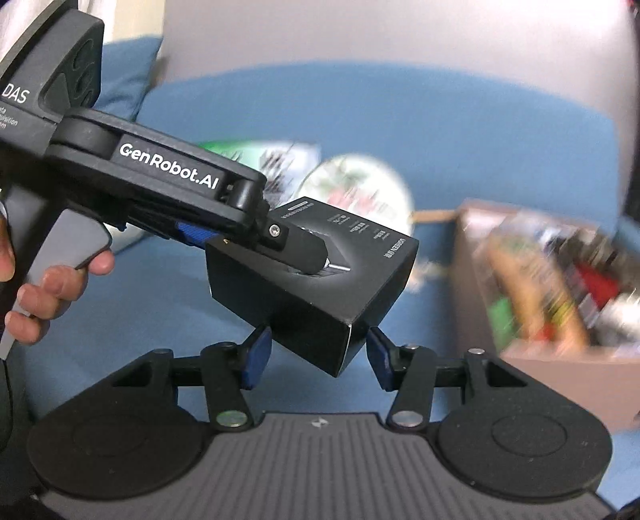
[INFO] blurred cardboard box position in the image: column 552, row 361
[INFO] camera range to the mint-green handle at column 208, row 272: Not in the image.
